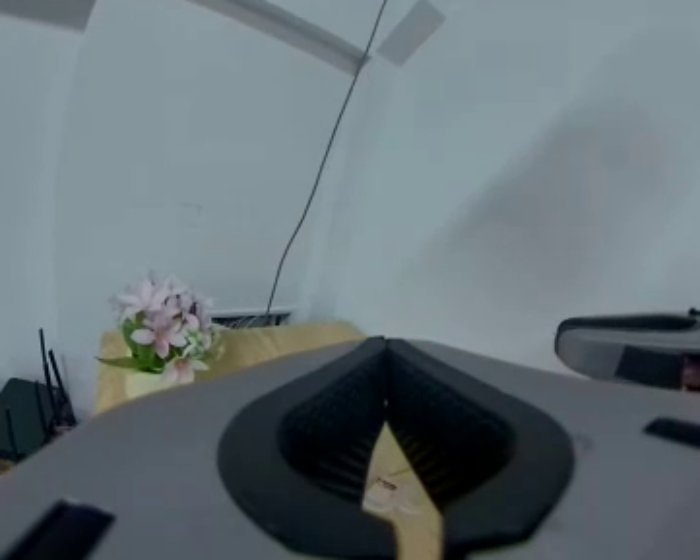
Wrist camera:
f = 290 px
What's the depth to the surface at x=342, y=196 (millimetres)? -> 822 millimeters
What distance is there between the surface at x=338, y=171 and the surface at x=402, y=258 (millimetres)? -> 315 millimeters
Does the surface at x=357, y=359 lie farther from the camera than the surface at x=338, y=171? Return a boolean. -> false
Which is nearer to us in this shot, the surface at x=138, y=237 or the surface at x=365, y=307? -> the surface at x=138, y=237
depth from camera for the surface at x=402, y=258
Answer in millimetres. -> 739 millimeters
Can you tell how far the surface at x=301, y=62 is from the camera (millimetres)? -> 599 millimeters
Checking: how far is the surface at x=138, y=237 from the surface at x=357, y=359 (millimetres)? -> 713 millimeters
